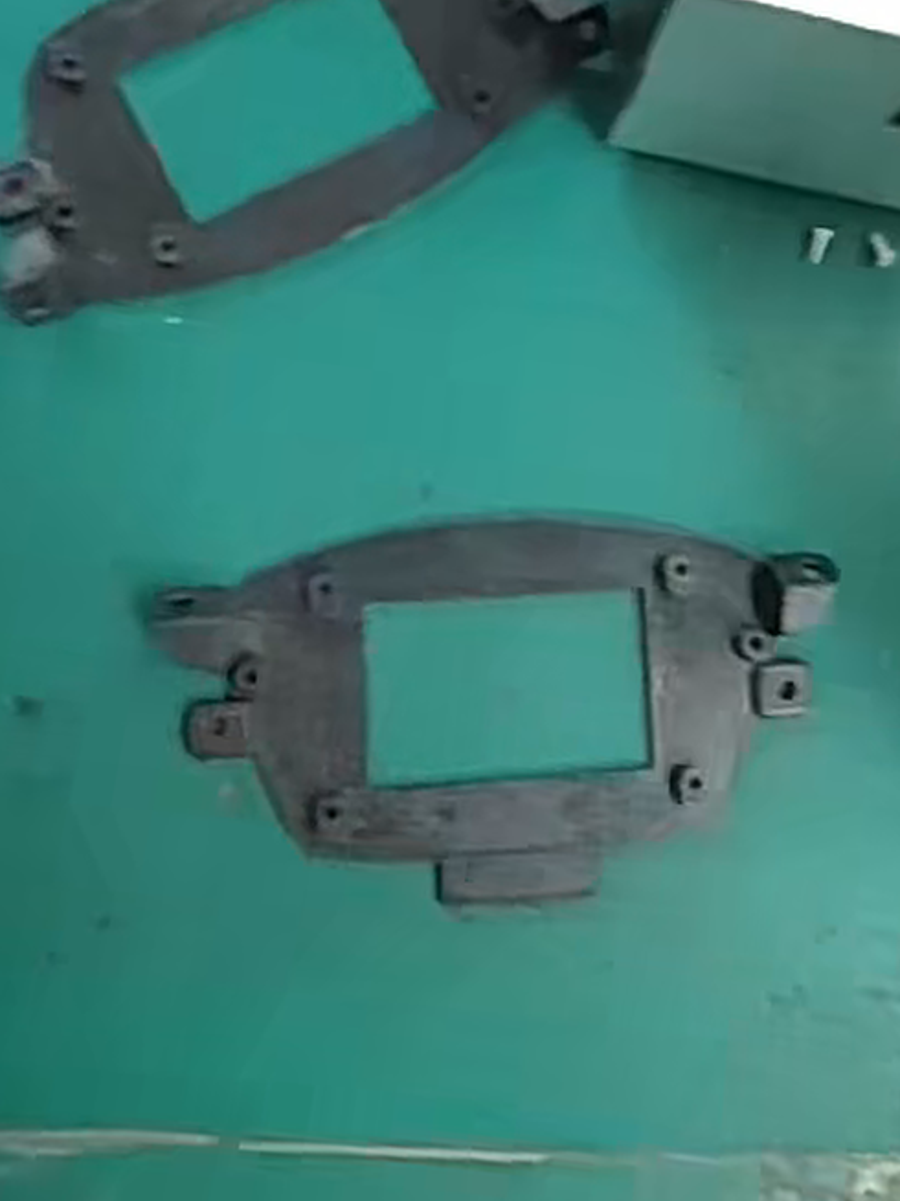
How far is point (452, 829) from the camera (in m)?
0.265
